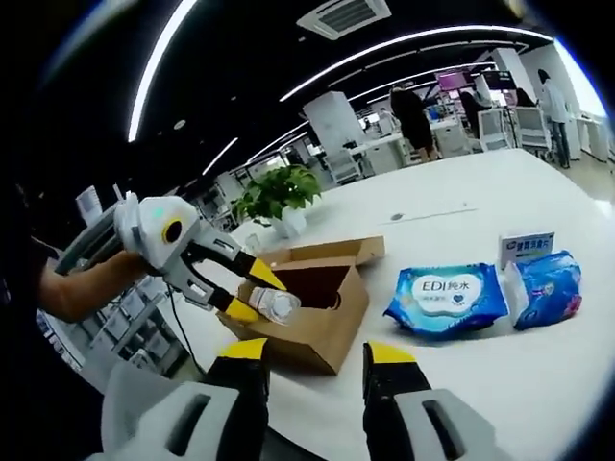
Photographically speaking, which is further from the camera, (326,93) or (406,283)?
(326,93)

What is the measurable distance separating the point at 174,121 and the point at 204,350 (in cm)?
368.4

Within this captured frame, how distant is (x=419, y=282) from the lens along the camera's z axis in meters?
0.289

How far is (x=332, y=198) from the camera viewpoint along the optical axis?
3.612ft

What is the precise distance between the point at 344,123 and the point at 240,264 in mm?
5775

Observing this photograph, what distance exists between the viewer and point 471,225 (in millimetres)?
373

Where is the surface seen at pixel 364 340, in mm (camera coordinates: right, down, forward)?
(77, 149, 294)

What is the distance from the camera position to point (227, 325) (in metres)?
0.397

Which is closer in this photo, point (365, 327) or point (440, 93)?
point (365, 327)

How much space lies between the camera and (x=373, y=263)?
453mm

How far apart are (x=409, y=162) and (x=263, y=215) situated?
2994 millimetres

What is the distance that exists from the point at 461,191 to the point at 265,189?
68.9cm

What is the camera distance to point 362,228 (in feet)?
2.057

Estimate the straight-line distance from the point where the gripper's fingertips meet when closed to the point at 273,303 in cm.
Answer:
6.0

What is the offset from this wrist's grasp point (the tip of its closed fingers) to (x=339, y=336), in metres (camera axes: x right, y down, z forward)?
(0.022, 0.072, 0.141)

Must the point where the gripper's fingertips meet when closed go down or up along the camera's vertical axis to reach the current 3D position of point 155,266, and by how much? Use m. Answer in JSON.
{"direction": "up", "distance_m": 0.036}

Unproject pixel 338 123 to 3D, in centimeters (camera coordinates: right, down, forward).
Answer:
(61.5, -341.9, 484.5)

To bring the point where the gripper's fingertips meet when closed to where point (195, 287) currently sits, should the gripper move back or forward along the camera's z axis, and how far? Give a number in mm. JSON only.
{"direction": "forward", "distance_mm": 62}

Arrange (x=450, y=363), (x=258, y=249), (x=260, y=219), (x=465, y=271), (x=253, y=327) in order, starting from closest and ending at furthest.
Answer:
(x=450, y=363) → (x=465, y=271) → (x=253, y=327) → (x=258, y=249) → (x=260, y=219)

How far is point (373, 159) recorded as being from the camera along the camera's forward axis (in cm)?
297.1

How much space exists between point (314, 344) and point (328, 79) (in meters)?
5.643

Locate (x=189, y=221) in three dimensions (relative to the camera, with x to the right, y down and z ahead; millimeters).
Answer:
(-130, -27, 179)

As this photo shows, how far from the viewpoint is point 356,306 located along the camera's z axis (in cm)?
31.6

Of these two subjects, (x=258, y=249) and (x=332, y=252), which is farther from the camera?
(x=258, y=249)

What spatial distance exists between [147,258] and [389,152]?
3321mm

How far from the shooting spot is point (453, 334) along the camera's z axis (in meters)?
0.218

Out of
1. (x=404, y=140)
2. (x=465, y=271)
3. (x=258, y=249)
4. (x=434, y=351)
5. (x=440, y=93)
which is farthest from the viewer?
(x=440, y=93)
